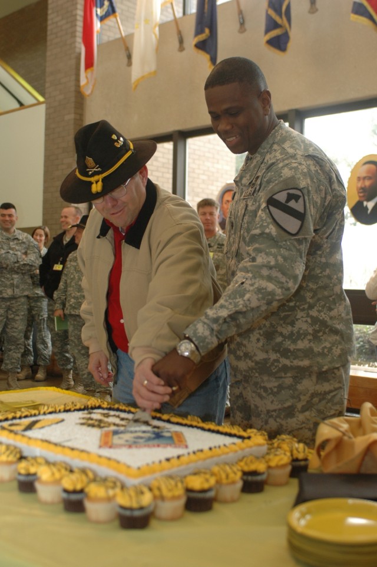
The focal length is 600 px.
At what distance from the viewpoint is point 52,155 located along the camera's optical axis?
9.34m

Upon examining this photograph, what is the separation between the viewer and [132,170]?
173 centimetres

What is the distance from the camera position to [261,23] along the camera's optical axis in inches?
262

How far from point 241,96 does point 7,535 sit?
1221 millimetres

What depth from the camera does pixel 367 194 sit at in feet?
19.6

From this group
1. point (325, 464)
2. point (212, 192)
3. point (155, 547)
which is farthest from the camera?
point (212, 192)

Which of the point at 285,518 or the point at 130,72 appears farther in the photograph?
the point at 130,72

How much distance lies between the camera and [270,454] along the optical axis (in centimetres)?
127

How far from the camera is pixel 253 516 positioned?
1071mm

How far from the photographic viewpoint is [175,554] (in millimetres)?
920

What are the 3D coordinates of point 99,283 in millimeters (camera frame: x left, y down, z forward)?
(289, -1, 1950)

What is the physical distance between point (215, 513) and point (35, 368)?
704cm

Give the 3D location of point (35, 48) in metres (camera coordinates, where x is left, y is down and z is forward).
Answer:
(3.02, -4.62, 11.86)

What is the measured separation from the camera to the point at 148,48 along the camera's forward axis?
283 inches

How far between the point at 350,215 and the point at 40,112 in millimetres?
5833

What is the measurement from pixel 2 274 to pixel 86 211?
2526mm

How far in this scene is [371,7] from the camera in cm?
518

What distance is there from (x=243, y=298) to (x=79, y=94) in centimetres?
838

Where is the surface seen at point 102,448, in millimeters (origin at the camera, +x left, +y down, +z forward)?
(174, 333, 1220)

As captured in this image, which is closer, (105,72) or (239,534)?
(239,534)

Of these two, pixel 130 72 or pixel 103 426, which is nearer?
pixel 103 426

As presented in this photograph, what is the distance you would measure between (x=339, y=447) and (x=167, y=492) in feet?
1.32

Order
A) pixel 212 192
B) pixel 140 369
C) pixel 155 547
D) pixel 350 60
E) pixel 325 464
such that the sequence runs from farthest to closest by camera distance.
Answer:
pixel 212 192 → pixel 350 60 → pixel 140 369 → pixel 325 464 → pixel 155 547
